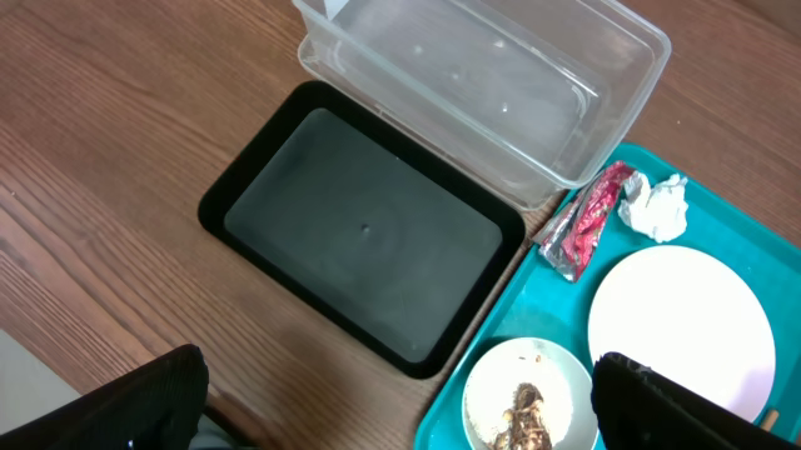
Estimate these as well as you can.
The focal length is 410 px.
Q: The bowl at (x=527, y=360) would fall on which page of a book spread, right or left, if the image is printed as-is?
A: Right
Q: With the picture turned half a revolution, where would the gripper lie relative to the red wrapper, right or left?
A: Right
